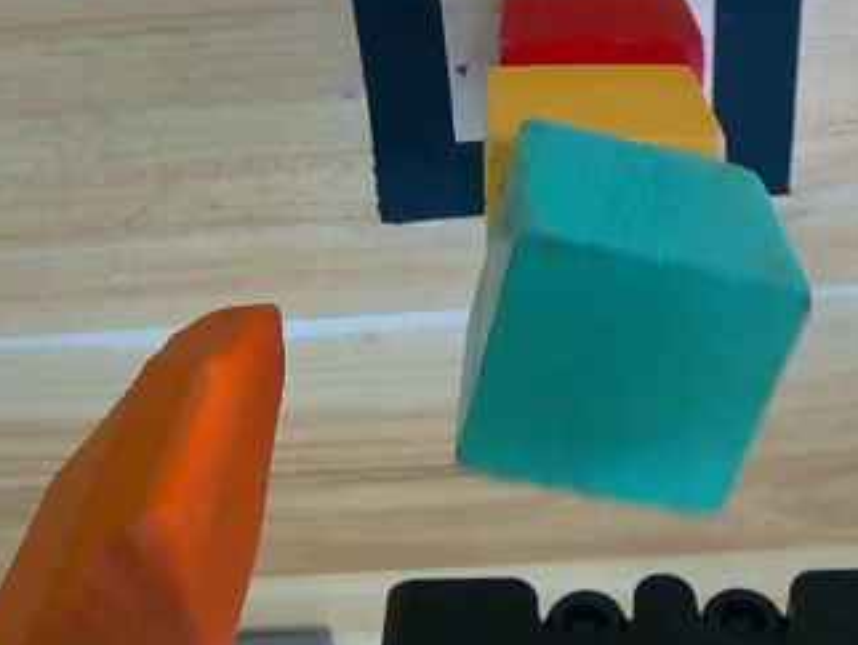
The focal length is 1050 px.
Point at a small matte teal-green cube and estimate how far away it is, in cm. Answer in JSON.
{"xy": [640, 310], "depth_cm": 13.3}
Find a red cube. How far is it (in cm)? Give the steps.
Pixel: (550, 27)
Endpoints: (501, 19), (703, 38)
Span in the image = √((703 − 501)² + (38 − 19)²) = 203 px
Physical span ≈ 4.2 cm
Depth = focal length × physical span / span in the image = 1050 × 4.2 / 203 = 21.7 cm
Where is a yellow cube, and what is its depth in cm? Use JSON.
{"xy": [640, 102], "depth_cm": 18.2}
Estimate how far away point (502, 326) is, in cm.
13.5
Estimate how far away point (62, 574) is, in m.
0.088
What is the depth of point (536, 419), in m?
0.142
